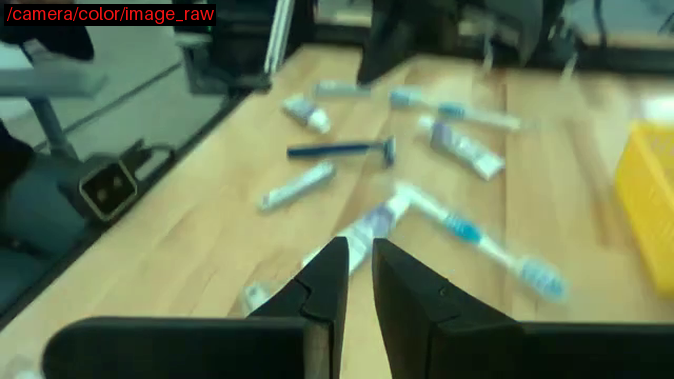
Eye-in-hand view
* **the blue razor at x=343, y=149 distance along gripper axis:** 26.6 cm.
